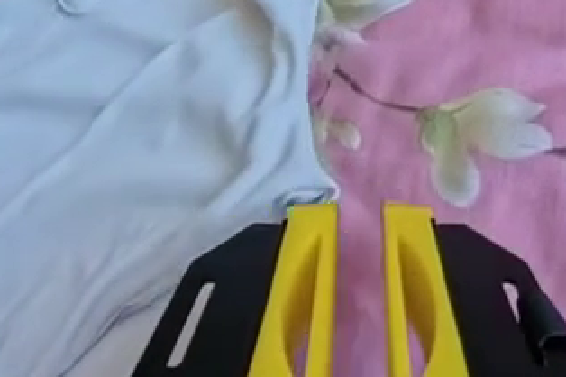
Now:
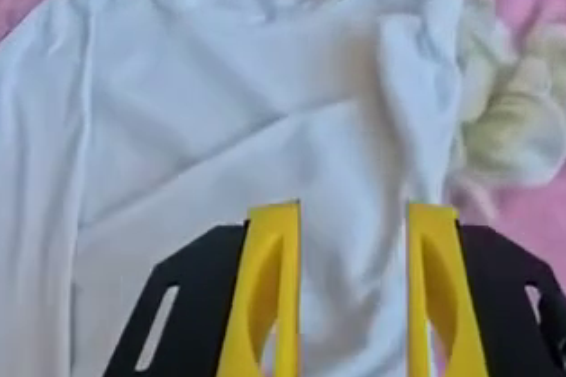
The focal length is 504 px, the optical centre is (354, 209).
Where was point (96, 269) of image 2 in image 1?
[36, 221]
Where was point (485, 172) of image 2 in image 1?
[352, 18]
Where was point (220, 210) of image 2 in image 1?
[128, 129]
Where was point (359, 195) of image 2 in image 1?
[238, 69]
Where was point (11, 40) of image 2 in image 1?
out of view
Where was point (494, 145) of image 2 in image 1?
out of view
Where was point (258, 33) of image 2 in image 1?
out of view
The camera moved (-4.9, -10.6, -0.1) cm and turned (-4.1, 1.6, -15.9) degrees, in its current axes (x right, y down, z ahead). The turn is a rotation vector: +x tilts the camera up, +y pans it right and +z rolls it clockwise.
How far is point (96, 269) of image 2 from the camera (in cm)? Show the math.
Match in image 1: (36, 221)
Lens distortion: too large to triangulate
Depth ≈ 28.1 cm
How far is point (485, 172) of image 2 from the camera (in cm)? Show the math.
Match in image 1: (352, 18)
Lens distortion: too large to triangulate
Depth ≈ 26.8 cm
